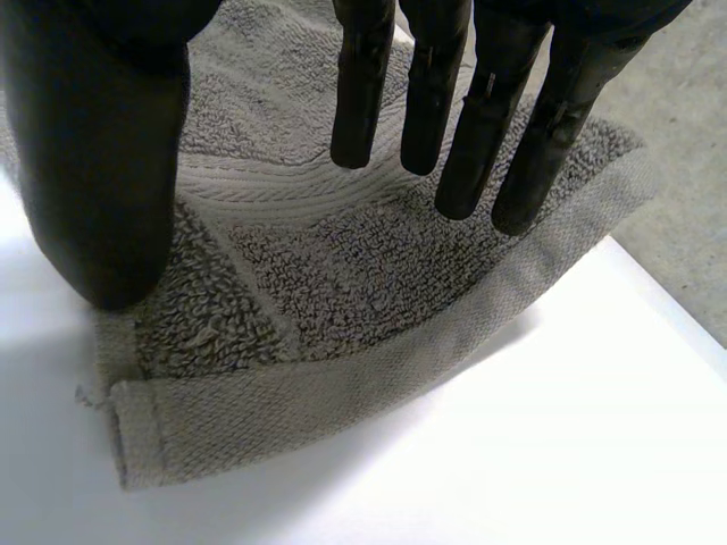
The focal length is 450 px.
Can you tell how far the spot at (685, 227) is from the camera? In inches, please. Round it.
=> In this image, the depth of the spot at (685, 227) is roughly 21 inches.
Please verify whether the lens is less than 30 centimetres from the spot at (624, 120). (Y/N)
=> N.
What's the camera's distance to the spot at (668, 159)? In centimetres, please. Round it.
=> The spot at (668, 159) is at a depth of 54 centimetres.
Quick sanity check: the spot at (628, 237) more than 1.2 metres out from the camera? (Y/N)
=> N.
